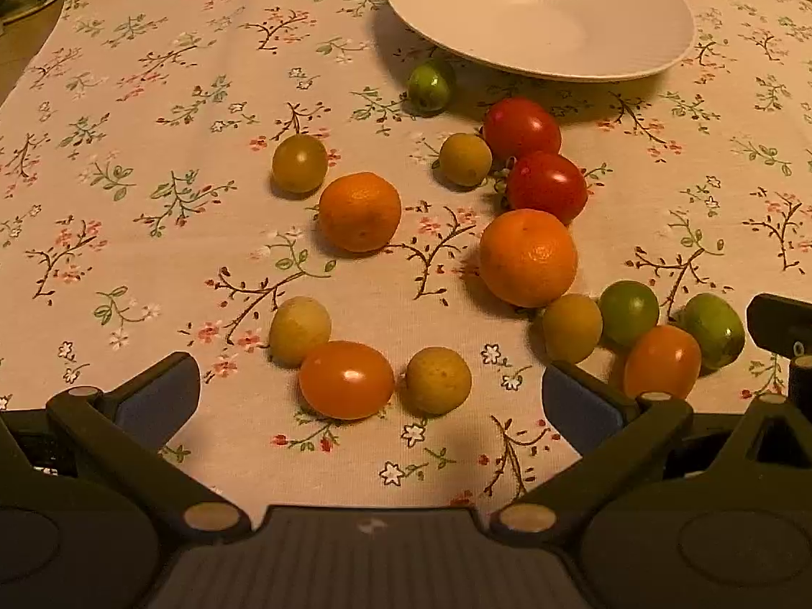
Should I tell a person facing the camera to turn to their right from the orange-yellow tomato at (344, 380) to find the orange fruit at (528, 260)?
no
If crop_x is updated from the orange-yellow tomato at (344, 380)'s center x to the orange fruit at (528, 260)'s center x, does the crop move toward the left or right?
right
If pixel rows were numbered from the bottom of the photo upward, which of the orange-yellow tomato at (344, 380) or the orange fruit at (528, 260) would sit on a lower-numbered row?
the orange-yellow tomato
